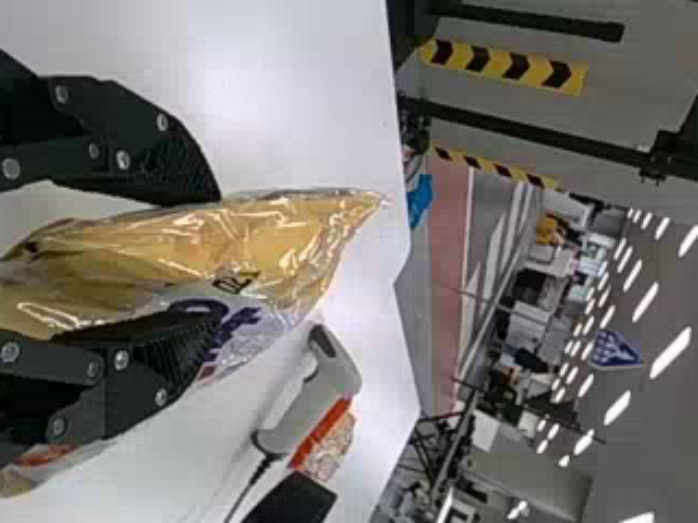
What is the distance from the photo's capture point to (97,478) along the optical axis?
373 millimetres

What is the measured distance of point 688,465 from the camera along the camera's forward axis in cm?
444.1

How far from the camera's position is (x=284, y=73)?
393 mm

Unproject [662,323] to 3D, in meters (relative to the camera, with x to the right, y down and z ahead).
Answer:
(4.719, 0.939, 6.876)

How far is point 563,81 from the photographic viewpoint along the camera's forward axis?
206.4 cm

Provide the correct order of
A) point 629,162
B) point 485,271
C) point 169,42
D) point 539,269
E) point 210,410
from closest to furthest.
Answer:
point 169,42, point 210,410, point 629,162, point 485,271, point 539,269

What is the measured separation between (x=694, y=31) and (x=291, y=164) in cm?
254.1

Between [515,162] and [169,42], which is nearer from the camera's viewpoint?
[169,42]

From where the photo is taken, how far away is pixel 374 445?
1310 mm

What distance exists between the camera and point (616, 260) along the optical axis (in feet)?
35.957

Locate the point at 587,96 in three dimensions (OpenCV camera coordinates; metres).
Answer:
(1.086, -0.751, 2.088)

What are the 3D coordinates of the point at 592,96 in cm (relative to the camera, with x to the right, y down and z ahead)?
(110.3, -74.9, 208.0)

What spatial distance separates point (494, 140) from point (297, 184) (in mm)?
2278

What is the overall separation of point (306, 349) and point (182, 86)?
38.5cm

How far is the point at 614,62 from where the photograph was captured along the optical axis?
205.9 cm

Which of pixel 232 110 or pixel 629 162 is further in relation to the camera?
pixel 629 162

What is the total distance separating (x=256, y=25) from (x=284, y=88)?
0.199ft

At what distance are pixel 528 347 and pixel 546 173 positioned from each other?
8381mm

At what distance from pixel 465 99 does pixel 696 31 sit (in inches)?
42.65

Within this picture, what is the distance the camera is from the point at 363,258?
674mm

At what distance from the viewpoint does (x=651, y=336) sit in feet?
23.762

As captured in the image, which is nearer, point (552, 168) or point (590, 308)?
point (552, 168)

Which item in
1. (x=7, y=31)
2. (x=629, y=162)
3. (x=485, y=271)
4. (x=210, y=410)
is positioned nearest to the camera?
(x=7, y=31)
